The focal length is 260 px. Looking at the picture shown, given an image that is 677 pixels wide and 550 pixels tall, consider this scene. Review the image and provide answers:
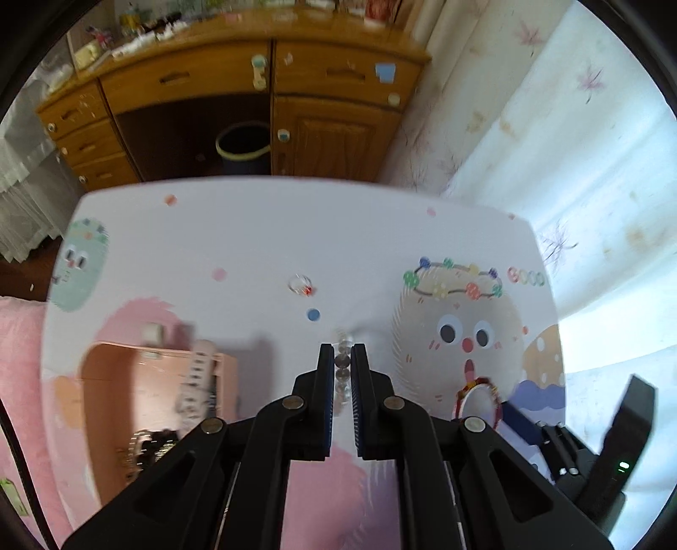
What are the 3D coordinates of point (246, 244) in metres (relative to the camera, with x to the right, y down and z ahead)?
(-0.083, -0.039, 0.227)

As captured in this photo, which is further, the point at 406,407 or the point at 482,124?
the point at 482,124

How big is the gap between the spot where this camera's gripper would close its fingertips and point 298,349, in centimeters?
8.1

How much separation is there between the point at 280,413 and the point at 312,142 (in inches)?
28.68

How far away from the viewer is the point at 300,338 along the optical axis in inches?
8.15

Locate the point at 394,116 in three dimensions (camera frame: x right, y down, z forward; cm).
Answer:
(14.9, -44.1, 55.7)

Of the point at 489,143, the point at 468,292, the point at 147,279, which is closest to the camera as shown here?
the point at 147,279

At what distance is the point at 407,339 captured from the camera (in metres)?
0.222

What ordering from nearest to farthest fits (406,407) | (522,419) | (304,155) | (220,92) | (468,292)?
(406,407) → (522,419) → (468,292) → (220,92) → (304,155)

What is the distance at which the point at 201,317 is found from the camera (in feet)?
0.648

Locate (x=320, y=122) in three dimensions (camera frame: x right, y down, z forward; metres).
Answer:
(-0.042, -0.426, 0.581)

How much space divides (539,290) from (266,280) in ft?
1.116

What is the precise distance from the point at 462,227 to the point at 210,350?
0.289 m

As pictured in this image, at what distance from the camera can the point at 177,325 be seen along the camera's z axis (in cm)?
19.1

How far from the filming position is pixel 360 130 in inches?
23.96

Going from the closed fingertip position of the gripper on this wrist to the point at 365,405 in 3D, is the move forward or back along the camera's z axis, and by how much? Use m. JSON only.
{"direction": "back", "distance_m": 0.055}

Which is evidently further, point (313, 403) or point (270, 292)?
point (270, 292)

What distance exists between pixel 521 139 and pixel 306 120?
20.36 inches

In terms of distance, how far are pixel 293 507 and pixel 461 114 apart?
1.924ft

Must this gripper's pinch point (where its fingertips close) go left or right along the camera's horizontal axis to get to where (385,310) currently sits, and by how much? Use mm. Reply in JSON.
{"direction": "right", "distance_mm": 43}

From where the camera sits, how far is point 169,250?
21.1 cm

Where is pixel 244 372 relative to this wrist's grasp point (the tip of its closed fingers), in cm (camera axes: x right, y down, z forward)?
(-7.3, 3.3, 5.9)

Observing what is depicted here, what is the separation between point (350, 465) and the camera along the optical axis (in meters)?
0.176

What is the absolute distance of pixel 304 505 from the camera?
15.7cm

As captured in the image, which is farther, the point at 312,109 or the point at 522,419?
the point at 312,109

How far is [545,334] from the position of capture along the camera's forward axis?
10.01 inches

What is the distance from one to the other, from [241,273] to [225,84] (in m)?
0.545
